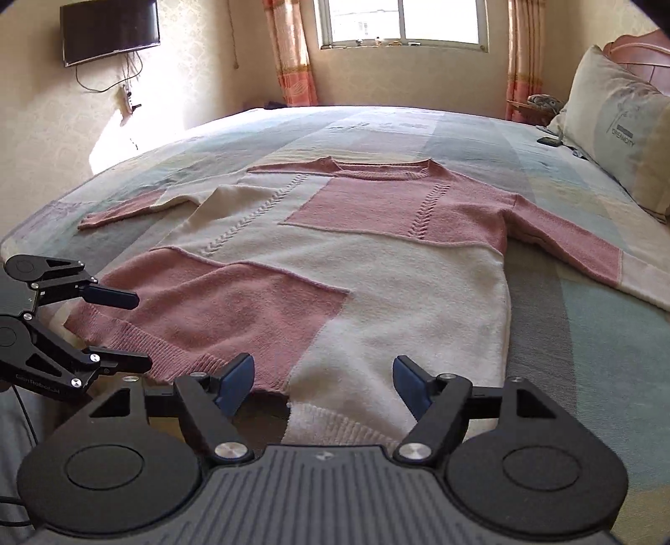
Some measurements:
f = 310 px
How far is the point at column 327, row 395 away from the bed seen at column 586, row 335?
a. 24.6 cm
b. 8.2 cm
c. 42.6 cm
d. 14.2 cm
a. 24.6 cm
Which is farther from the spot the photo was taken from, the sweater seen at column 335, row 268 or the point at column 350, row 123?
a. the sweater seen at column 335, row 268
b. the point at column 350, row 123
b. the point at column 350, row 123
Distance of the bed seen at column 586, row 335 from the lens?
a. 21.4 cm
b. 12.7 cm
a. 21.4 cm
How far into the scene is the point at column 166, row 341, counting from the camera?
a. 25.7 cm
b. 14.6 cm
a. 25.7 cm
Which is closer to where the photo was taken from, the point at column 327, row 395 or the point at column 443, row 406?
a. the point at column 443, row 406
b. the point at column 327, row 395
a. the point at column 443, row 406
